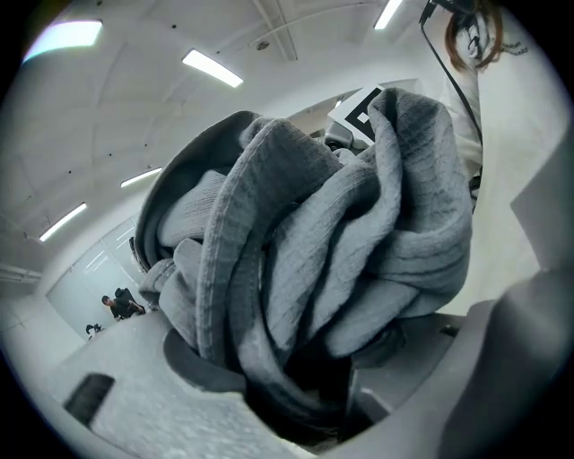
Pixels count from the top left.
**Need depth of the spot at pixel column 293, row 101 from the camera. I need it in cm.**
~267.5 centimetres

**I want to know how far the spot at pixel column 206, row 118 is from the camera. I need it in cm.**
~296.9 centimetres

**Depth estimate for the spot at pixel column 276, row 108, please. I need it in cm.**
~282.8 centimetres

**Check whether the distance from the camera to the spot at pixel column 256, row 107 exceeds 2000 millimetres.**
yes

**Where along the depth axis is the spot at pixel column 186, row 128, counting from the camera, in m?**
~3.057 metres

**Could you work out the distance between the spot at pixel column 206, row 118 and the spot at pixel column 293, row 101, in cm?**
~253.1 centimetres

